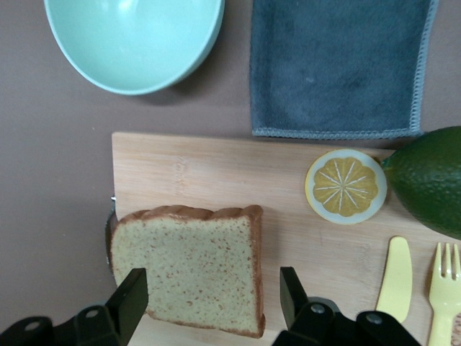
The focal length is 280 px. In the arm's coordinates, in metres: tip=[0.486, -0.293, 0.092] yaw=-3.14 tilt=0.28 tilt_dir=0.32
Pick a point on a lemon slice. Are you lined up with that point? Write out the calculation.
Lemon slice: pixel (346, 187)
Going straight down, the gripper lands at: (239, 231)
Offset right in the image ≈ 0.081 m
Offset up in the image ≈ 0.038 m
Image right, in the arm's axes = (cos(yaw), sin(yaw)) = (cos(-3.14), sin(-3.14)) = (-1.000, -0.002)
Image up, in the arm's axes = (-sin(yaw), cos(yaw)) = (0.002, -1.000)
Move = offset right * image right + offset up * image up = 0.081 * (-1.000, -0.002) + 0.038 * (0.002, -1.000) = (-0.081, -0.038) m
New position = tip + move = (0.486, -0.293) + (-0.081, -0.038) = (0.405, -0.331) m
Distance to move = sqrt((-0.081)^2 + (-0.038)^2) = 0.089 m
Lined up (within 0.02 m)? 0.089 >= 0.02, so no
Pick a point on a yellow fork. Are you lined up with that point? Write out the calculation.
Yellow fork: pixel (445, 288)
Going straight down, the gripper lands at: (239, 231)
Offset right in the image ≈ 0.154 m
Offset up in the image ≈ -0.034 m
Image right, in the arm's axes = (cos(yaw), sin(yaw)) = (cos(-3.14), sin(-3.14)) = (-1.000, -0.002)
Image up, in the arm's axes = (-sin(yaw), cos(yaw)) = (0.002, -1.000)
Move = offset right * image right + offset up * image up = 0.154 * (-1.000, -0.002) + (-0.034) * (0.002, -1.000) = (-0.154, 0.034) m
New position = tip + move = (0.486, -0.293) + (-0.154, 0.034) = (0.332, -0.259) m
Distance to move = sqrt((-0.154)^2 + 0.034^2) = 0.158 m
Lined up (within 0.02 m)? 0.158 >= 0.02, so no
